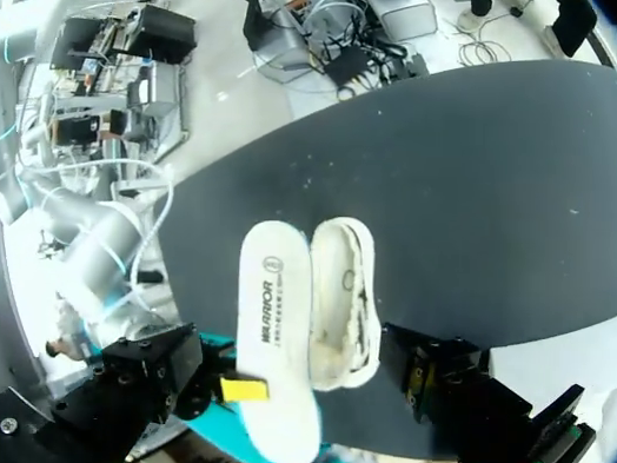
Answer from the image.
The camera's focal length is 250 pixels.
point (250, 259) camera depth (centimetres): 18.7
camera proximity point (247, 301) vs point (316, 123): point (247, 301)
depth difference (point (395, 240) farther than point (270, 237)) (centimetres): 14.2
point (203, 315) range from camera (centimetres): 58.5
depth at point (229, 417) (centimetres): 54.5
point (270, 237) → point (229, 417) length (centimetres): 67.5
